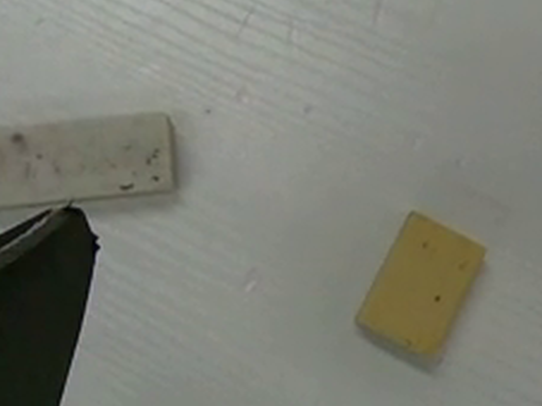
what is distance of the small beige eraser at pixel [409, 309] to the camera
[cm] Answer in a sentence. The camera is 23.7 cm from the small beige eraser at pixel [409, 309].
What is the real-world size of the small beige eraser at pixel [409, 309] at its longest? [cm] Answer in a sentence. It measures roughly 3.2 cm.
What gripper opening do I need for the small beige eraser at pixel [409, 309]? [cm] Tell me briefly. Somewhere near 2.2 cm.
